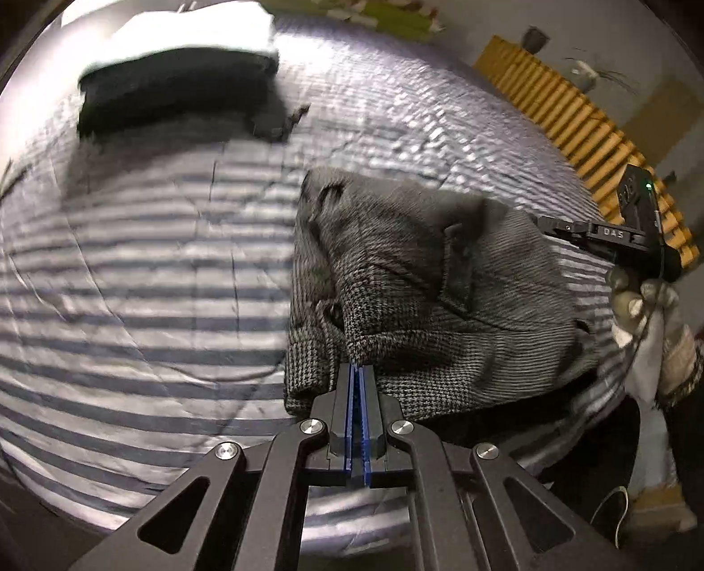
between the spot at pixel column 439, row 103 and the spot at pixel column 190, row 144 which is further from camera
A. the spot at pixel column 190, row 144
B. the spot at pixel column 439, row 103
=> B
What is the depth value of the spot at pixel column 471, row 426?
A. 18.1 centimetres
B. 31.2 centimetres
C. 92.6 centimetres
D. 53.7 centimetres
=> A
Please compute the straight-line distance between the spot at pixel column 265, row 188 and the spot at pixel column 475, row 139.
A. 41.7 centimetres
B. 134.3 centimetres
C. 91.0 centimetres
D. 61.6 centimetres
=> A
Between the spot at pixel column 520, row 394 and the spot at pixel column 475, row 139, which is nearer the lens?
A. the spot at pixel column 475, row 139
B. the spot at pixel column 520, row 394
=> B
